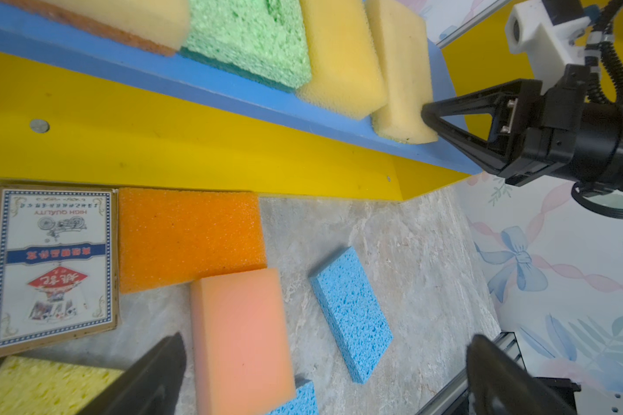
Could you tell me the side and height adjustment to line the gripper up with the green sponge at (x=248, y=31)?
(A) right 1.4 inches, up 3.4 inches (B) left 1.4 inches, down 3.4 inches (C) right 1.4 inches, down 3.4 inches (D) left 1.4 inches, up 3.4 inches
D
Robot, how far forward along the gripper's axis is the orange sponge at (x=190, y=235) from your fingertips?
(A) 5.3 inches (B) 11.4 inches (C) 2.4 inches
A
What advance is still needed to bring the fingertips level with the peach rectangular foam sponge at (x=240, y=329)?
(A) 10.4 inches (B) 17.2 inches (C) 6.3 inches (D) 3.8 inches
D
which way to nudge the arm for the orange sponge at (x=190, y=235), left or right
(A) right (B) left
B
Compute the distance from the fingertips to the blue sponge at (x=341, y=286).
(A) 9.9 inches (B) 6.9 inches
A
Determine if the end effector, advanced 6 inches along its pointing direction, would still be short of the green sponge at (x=248, y=31).
(A) No (B) Yes
A
Which way is the peach rectangular foam sponge at (x=240, y=329), left or right of the gripper jaws?
(A) left (B) right
A
